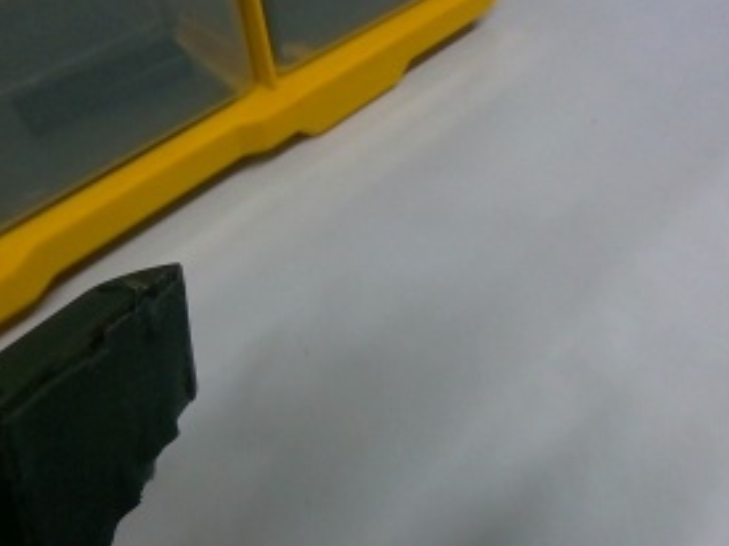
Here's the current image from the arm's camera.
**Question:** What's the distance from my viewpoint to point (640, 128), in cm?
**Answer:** 23.6 cm

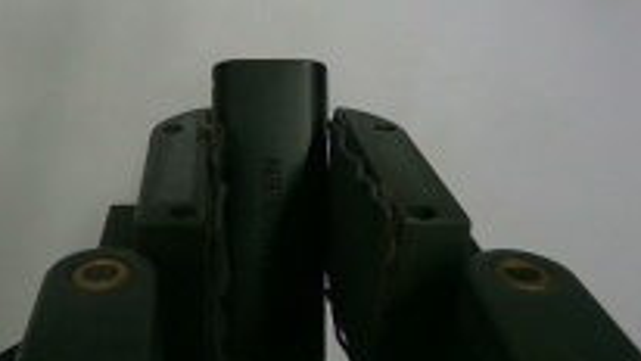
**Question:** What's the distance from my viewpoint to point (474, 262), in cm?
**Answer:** 7.6 cm

